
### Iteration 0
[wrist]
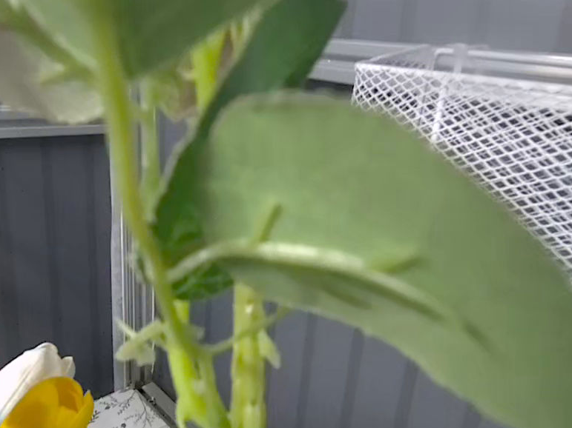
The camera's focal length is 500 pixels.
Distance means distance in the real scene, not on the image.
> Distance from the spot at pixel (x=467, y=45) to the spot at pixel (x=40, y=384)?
~32.2 centimetres
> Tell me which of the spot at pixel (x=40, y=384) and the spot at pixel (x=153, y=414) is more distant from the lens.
the spot at pixel (x=153, y=414)
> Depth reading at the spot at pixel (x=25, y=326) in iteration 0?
~62.1 centimetres
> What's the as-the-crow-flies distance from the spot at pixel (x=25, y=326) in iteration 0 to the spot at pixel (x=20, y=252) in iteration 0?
~9.5 centimetres

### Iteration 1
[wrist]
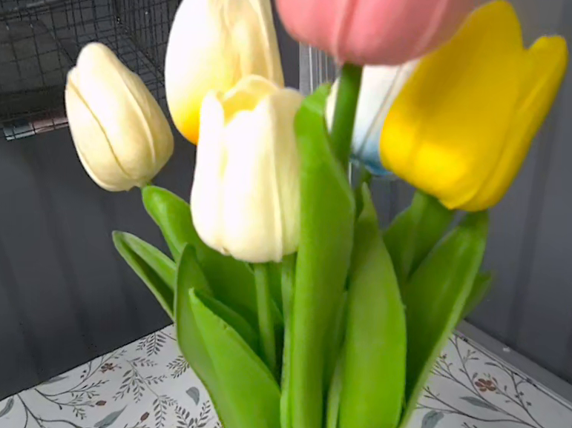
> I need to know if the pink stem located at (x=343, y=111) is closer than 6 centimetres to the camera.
no
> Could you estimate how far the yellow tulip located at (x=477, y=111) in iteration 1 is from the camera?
~11.6 centimetres
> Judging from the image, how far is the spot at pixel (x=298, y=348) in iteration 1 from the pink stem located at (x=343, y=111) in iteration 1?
~5.9 centimetres
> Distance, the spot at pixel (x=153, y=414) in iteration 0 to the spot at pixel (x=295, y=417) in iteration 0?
~24.1 centimetres
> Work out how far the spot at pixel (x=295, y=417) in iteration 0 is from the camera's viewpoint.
~53.6 centimetres
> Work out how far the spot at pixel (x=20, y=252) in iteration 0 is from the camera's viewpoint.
~59.7 centimetres
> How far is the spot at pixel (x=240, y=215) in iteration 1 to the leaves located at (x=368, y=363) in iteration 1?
~5.1 centimetres
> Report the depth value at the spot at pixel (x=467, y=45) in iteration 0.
~35.2 centimetres
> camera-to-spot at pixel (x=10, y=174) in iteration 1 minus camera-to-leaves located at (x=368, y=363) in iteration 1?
~32.6 centimetres
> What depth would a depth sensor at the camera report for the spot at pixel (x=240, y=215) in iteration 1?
~12.1 centimetres
